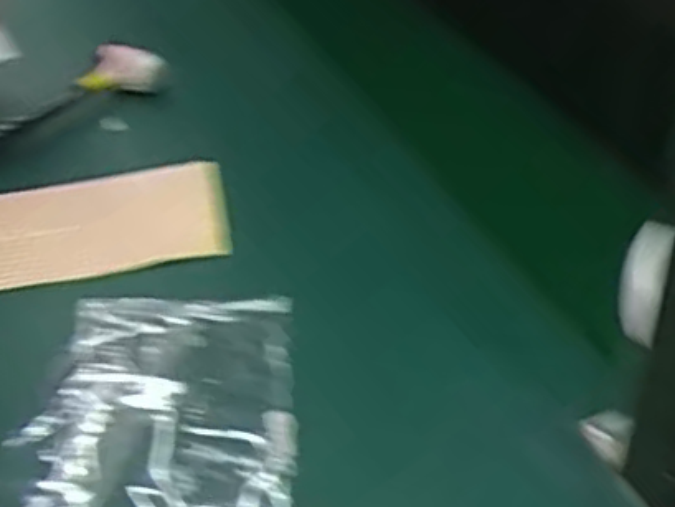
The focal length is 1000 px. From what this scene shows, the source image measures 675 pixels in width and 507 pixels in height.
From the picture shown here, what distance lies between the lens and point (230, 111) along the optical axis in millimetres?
1125

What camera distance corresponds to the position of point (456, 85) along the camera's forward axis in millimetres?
1393

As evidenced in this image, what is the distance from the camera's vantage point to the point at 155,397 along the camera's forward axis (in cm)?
56.0

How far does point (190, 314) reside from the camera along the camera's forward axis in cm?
61.7

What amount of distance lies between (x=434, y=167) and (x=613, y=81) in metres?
0.296

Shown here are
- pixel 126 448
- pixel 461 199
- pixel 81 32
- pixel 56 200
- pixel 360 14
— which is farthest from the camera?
pixel 461 199

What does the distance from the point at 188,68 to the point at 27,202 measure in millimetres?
344

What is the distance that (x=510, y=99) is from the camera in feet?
4.798

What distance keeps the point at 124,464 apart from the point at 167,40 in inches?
21.46

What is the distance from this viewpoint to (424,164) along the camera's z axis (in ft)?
4.692

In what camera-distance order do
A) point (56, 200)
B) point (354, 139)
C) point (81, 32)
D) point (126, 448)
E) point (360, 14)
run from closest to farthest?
1. point (126, 448)
2. point (56, 200)
3. point (81, 32)
4. point (360, 14)
5. point (354, 139)

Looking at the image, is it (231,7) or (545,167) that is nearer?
(231,7)

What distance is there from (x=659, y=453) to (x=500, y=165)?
1057 mm

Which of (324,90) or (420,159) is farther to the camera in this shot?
(420,159)

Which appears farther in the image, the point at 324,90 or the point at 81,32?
the point at 324,90

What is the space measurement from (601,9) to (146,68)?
802 millimetres

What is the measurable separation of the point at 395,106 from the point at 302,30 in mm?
236

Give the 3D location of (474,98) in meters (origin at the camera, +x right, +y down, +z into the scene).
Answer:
(0.194, -0.219, 1.429)

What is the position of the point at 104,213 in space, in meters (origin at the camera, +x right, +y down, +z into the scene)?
(-0.168, -0.029, 0.719)

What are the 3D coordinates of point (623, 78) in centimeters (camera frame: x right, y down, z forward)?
(41.9, -25.7, 148.9)

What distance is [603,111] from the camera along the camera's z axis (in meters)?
1.515

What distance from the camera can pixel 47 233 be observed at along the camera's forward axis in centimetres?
69.8

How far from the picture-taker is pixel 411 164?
1.408 m
